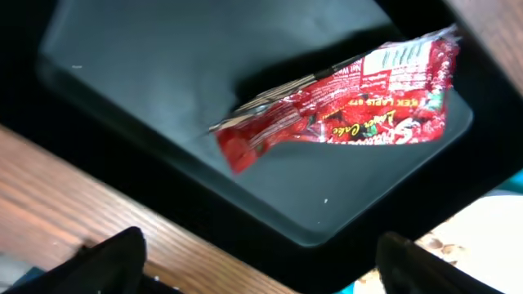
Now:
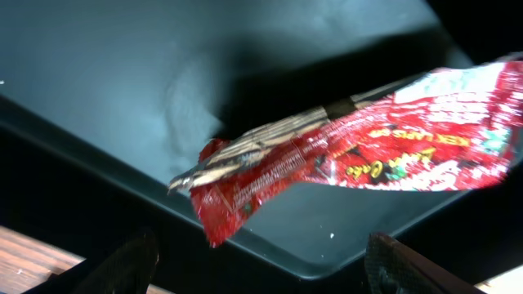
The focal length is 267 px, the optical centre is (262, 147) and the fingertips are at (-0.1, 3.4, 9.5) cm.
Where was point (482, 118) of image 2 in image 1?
[424, 84]
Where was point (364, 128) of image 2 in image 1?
[344, 97]
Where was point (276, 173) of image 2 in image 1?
[280, 124]
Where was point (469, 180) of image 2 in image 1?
[422, 133]
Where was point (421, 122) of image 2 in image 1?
[384, 91]
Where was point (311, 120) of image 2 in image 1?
[304, 81]
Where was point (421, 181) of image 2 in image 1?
[388, 137]
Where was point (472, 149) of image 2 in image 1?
[421, 108]
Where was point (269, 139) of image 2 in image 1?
[275, 95]
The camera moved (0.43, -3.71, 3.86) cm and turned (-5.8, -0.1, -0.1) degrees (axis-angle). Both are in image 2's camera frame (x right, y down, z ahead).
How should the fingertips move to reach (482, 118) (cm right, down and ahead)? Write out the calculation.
Same point in image 1: (424, 84)
Lens distortion: small
Corrected for the turn = (424, 84) rotated by (5.8, 0.1, 0.1) degrees = (430, 55)
Parallax in y = 55 - 118 = -63 px
Pixels from centre = 55 - 147 = -92 px
Depth = (focal length · move down - pixels from centre · move ahead) / parallax = (267 · (-3.71) - (-92) · 3.86) / (-63) = (-990.57 - (-355.12)) / (-63) = -635.45 / (-63) = 10.1 cm
Right of the camera ≈ 8.5 cm
Down from the camera ≈ -1.1 cm
From the fingertips = (right, down, depth) - fingertips = (8.5, -1.1, 10.1) - (-0.1, 3.4, 9.5) = (8.6, -4.5, 0.6) cm
Is that point where the fingertips would close? no
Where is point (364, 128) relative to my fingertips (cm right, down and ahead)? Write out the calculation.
Same point in image 1: (344, 97)
Lens distortion: small
Corrected for the turn = (344, 97) rotated by (5.8, 0.1, 0.1) degrees = (347, 68)
Parallax in y = 68 - 128 = -60 px
Pixels from centre = 68 - 147 = -79 px
Depth = (focal length · move down - pixels from centre · move ahead) / parallax = (267 · (-3.71) - (-79) · 3.86) / (-60) = (-990.57 - (-304.94)) / (-60) = -685.63 / (-60) = 11.4 cm
Right of the camera = (x - centre x) · depth / focal length = (364 - 262) · 11.4 / 267 = 4.4 cm
Down from the camera = (y - centre y) · depth / focal length = (128 - 147) · 11.4 / 267 = -0.8 cm
From the fingertips = (right, down, depth) - fingertips = (4.4, -0.8, 11.4) - (-0.1, 3.4, 9.5) = (4.5, -4.2, 1.9) cm
Is that point where the fingertips would close? no
